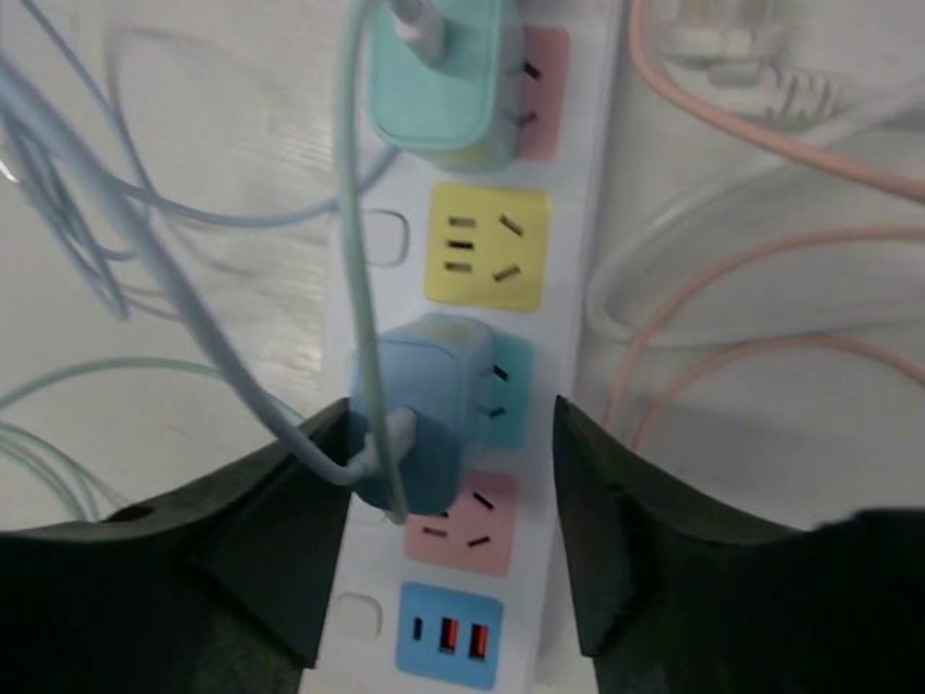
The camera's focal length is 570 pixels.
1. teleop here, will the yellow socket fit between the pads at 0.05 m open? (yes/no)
Yes.
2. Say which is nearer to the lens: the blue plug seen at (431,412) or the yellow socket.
blue plug
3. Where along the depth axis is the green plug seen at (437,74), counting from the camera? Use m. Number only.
0.129
